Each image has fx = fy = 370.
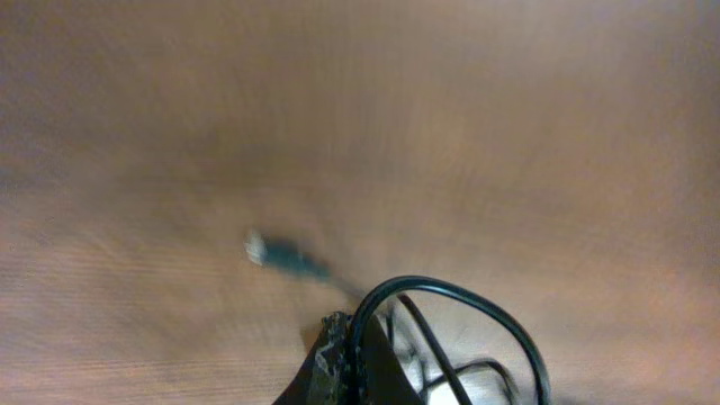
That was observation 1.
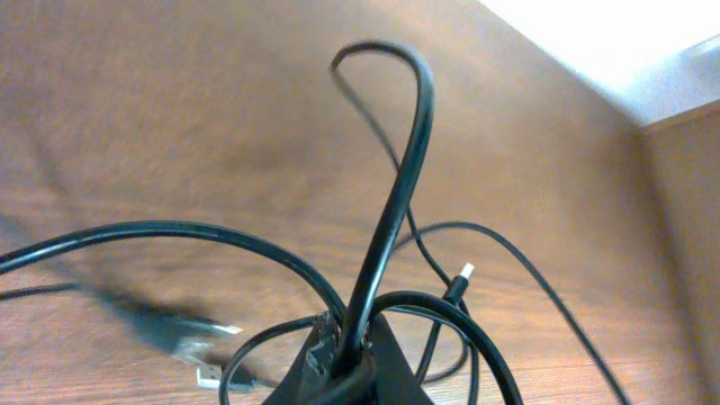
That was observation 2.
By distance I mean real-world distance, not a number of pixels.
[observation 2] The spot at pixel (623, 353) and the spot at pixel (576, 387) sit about one hundred forty-seven millimetres from each other.
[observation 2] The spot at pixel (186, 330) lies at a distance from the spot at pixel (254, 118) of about one hundred forty-five millimetres.
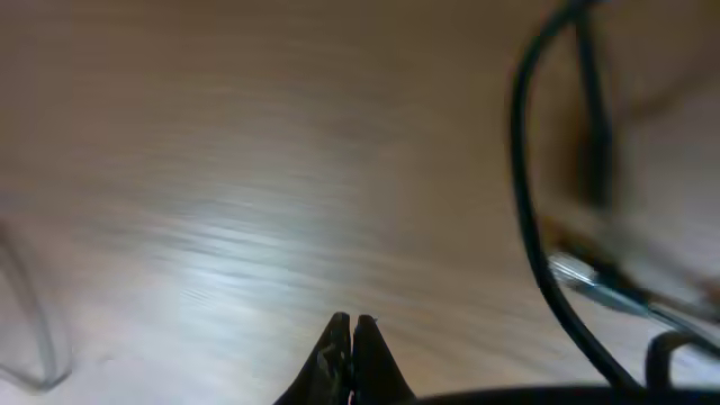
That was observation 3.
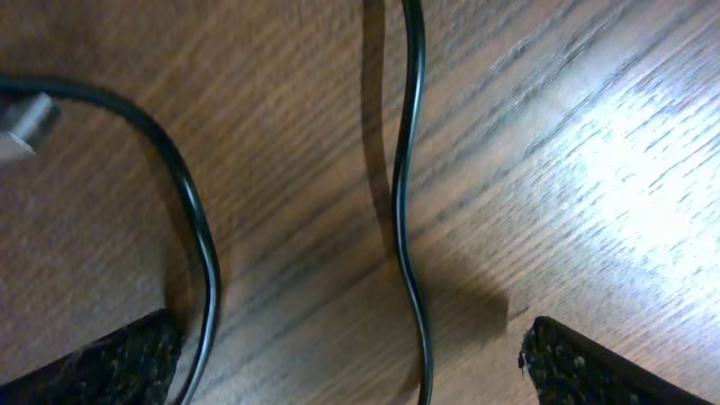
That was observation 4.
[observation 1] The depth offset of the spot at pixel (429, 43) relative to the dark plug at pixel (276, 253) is seventy-three millimetres.
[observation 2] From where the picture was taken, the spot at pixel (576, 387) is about four hundred eleven millimetres away.
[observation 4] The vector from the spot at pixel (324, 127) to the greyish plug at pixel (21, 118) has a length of sixty-six millimetres.
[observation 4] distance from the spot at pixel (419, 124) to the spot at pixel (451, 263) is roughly thirty-eight millimetres
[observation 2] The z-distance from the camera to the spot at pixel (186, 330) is two hundred three millimetres.
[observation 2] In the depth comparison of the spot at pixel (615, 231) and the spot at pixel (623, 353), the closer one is the spot at pixel (623, 353).
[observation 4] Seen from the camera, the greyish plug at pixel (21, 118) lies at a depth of seventy-nine millimetres.
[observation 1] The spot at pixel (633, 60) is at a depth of four hundred ten millimetres.
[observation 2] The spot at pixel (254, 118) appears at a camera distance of two hundred sixty-one millimetres.
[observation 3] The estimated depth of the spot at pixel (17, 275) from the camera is two hundred seventy-nine millimetres.
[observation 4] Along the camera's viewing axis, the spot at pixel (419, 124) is eighty-five millimetres out.
